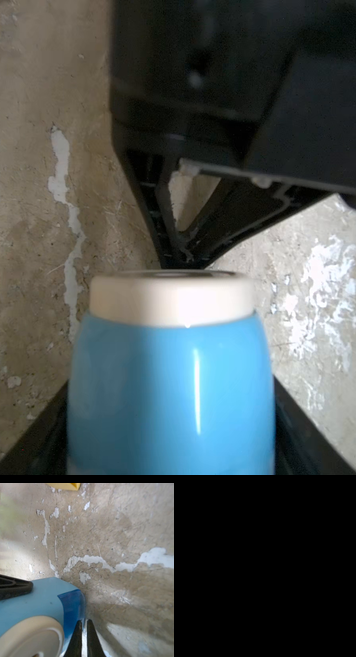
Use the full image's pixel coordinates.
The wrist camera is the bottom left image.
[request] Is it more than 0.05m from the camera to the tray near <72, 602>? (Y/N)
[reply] Y.
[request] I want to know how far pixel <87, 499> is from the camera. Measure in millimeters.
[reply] 99mm.
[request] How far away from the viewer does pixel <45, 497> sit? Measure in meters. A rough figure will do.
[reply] 0.15m.
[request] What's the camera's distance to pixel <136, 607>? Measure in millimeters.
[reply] 77mm.
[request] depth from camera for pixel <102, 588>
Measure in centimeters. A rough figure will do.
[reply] 9cm.
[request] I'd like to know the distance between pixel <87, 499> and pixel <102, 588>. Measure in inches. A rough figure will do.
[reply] 3in.
